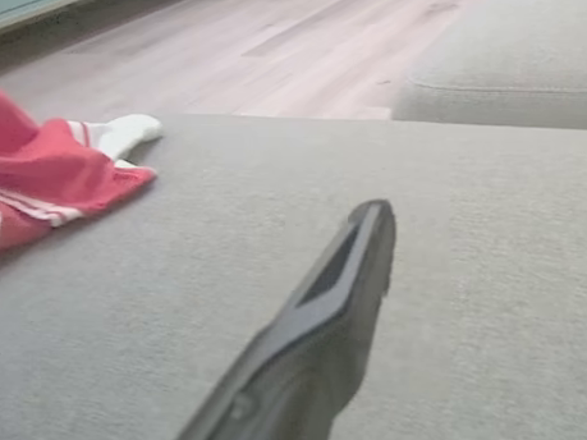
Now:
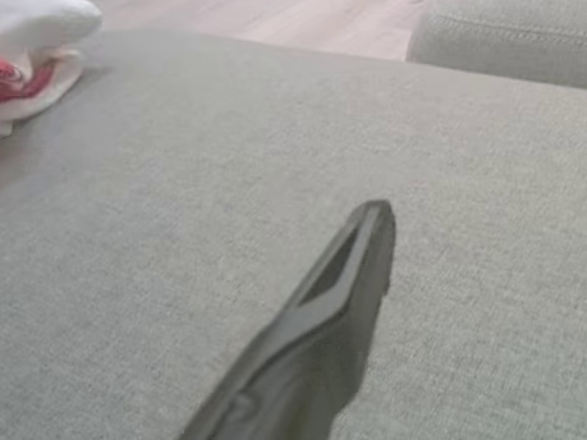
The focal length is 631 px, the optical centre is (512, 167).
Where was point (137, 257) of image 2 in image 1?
[219, 261]
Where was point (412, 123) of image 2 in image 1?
[409, 157]
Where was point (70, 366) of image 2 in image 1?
[188, 329]
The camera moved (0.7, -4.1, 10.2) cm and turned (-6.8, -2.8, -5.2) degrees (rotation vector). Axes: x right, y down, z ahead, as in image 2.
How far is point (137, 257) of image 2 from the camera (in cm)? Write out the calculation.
Same point in image 1: (219, 261)
Lens distortion: small
Corrected for the turn = (219, 261) rotated by (6.8, 2.8, 5.2) degrees = (254, 160)
Parallax in x = 254 − 137 = 117 px
Pixels from centre = 254 − 512 = -258 px
Depth = (focal length × move right − pixels from centre × move ahead) ÷ parallax = (631 × 0.7 − (-258) × 10.2) ÷ 117 = (441.7 − (-2631.6)) ÷ 117 = 3073.3 ÷ 117 = 26.3 cm
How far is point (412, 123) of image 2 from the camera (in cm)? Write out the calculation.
Same point in image 1: (409, 157)
Lens distortion: small
Corrected for the turn = (409, 157) rotated by (6.8, 2.8, 5.2) degrees = (444, 74)
Parallax in y = 74 − 123 = -49 px
Pixels from centre = 74 − 167 = -93 px
Depth = (focal length × move down − pixels from centre × move ahead) ÷ parallax = (631 × (-4.1) − (-93) × 10.2) ÷ (-49) = (-2587.1 − (-948.6)) ÷ (-49) = -1638.5 ÷ (-49) = 33.4 cm
